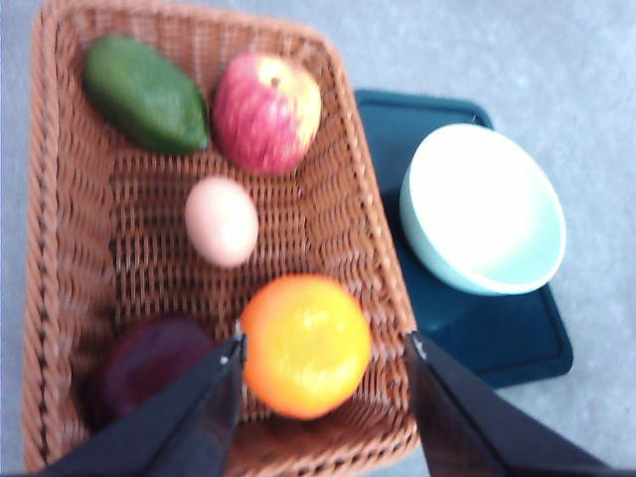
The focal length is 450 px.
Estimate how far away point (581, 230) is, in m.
0.464
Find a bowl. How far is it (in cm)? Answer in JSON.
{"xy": [482, 213], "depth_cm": 40.2}
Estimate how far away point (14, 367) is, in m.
0.244
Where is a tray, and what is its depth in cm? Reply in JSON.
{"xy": [509, 338], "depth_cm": 37.3}
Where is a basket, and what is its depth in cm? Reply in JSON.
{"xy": [113, 262], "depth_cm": 27.5}
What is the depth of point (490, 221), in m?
0.400
